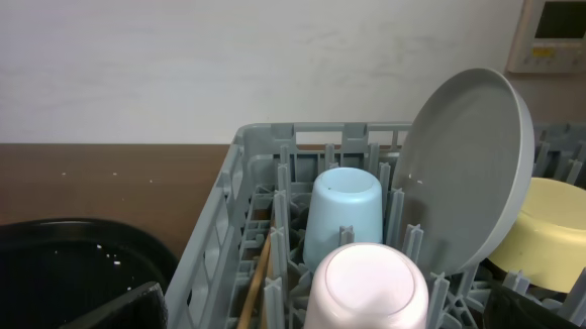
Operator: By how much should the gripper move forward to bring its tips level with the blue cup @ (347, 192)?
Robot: about 16.9 centimetres
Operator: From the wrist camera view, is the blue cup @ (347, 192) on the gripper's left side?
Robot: nope
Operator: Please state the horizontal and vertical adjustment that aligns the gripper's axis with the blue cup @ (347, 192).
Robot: right by 2.1 centimetres, down by 4.9 centimetres
